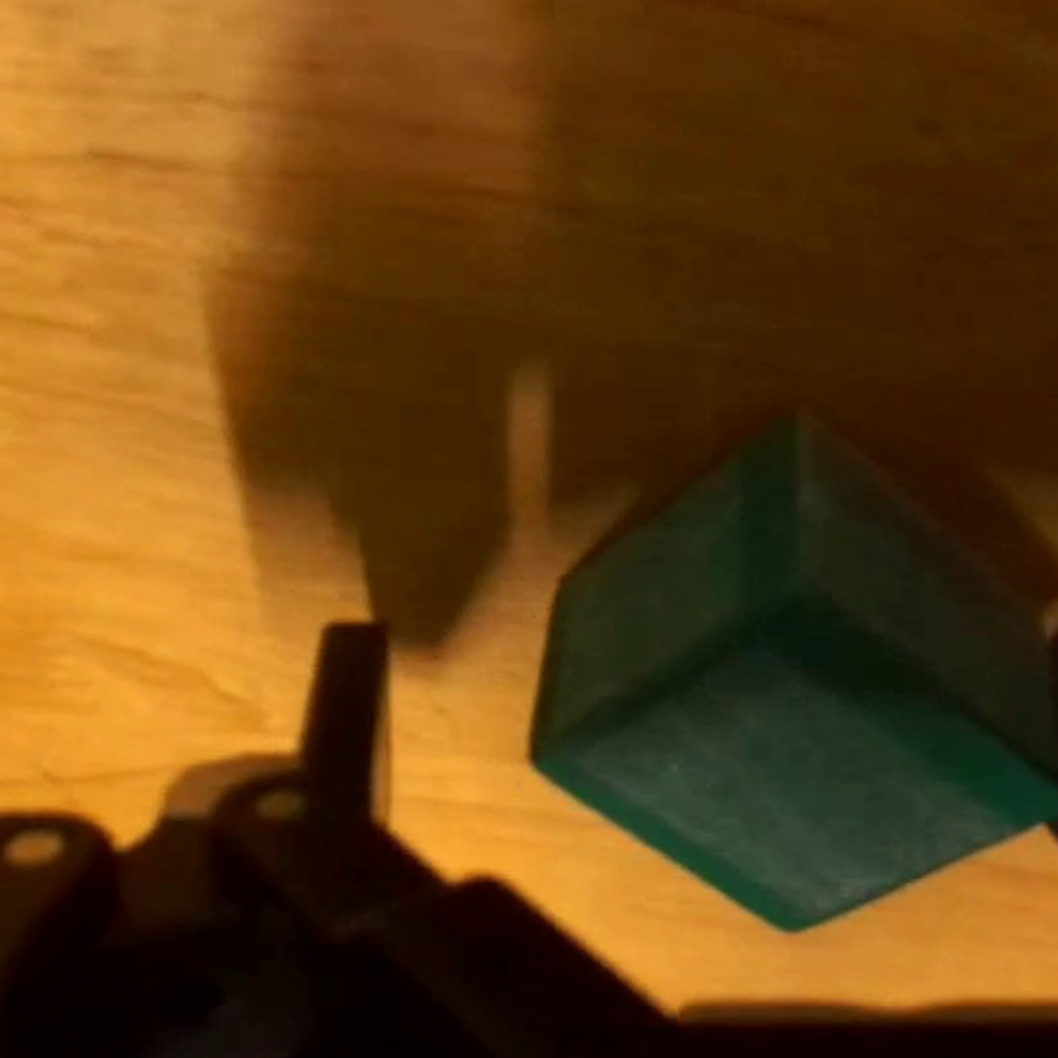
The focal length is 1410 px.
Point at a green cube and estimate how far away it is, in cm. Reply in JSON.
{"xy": [793, 719], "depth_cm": 13.1}
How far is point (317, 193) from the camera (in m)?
0.135
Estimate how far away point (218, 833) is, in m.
0.115
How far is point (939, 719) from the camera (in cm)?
12.8
